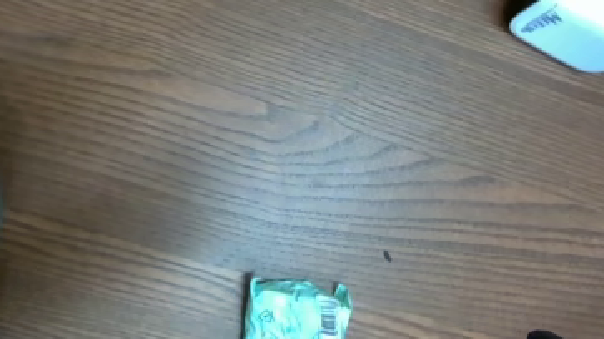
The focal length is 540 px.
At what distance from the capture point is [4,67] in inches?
13.84

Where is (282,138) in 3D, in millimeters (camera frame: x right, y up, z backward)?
(-16, 23, -398)

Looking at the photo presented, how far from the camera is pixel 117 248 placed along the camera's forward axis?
0.367m

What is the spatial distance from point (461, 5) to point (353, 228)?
0.641 feet

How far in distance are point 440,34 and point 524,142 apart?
0.361 ft

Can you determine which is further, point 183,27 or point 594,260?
point 594,260

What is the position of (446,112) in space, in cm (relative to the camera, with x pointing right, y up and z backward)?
(11.1, 4.5, -43.0)

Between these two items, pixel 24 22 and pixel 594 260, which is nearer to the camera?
pixel 24 22

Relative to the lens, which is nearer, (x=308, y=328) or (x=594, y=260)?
(x=308, y=328)

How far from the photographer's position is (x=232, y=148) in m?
0.389

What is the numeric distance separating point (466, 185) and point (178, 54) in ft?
0.792

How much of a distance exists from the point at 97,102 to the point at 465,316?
31.9 centimetres

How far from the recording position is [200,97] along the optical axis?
1.260 feet

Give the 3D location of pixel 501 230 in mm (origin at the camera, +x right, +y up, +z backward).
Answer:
(155, -48, -439)

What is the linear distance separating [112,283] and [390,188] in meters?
0.214

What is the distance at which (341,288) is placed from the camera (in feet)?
1.322

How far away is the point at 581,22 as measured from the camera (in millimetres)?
391

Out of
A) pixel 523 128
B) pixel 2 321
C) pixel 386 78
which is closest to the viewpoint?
pixel 2 321

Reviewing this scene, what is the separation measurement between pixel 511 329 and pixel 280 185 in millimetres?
217

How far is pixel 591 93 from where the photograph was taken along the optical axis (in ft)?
1.516

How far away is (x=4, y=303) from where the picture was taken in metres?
0.348

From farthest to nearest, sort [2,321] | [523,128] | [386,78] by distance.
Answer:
1. [523,128]
2. [386,78]
3. [2,321]

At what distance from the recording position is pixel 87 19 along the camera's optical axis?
0.366m
